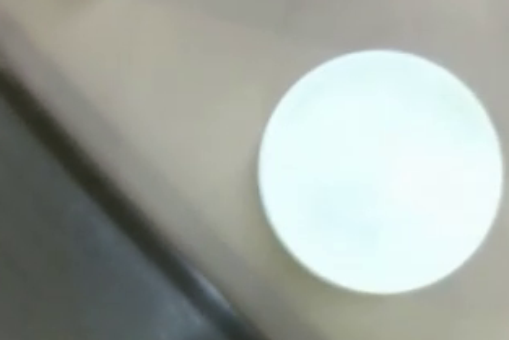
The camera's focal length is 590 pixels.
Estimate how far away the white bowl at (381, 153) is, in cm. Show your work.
Real size ≈ 12.8 cm
Edge pixels: (380, 51), (380, 293)
Size in pixels = 293 - 51 = 242 px
Distance from the camera = focal length * real size / size in pixels = 590 * 12.8 / 242 = 31.2 cm
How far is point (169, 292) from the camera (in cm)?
30.5
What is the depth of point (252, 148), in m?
0.315
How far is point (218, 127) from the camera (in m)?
0.314
